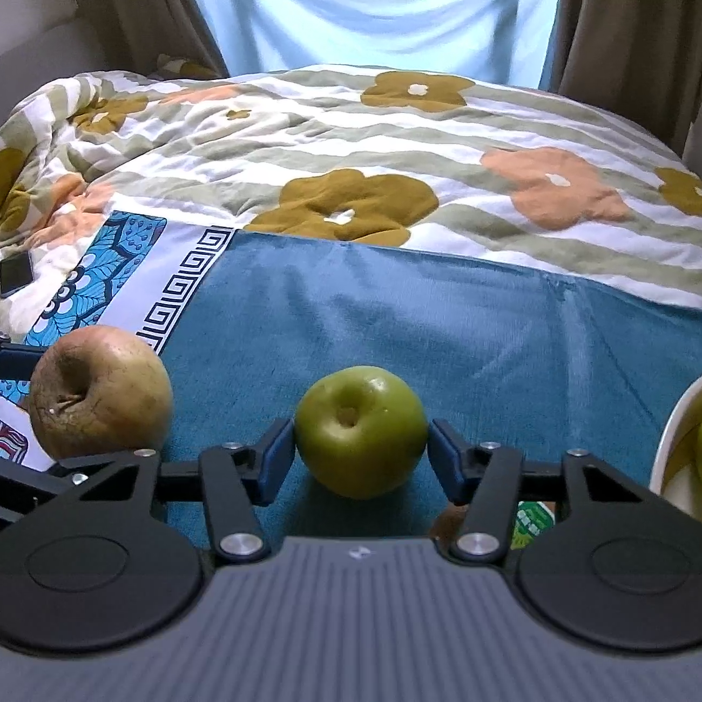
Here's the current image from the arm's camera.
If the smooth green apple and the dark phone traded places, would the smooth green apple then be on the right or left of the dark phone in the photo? Left
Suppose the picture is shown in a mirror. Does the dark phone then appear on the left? No
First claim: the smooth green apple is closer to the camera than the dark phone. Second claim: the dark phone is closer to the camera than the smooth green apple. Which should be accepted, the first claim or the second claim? The first claim
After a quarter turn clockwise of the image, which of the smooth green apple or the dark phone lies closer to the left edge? The smooth green apple
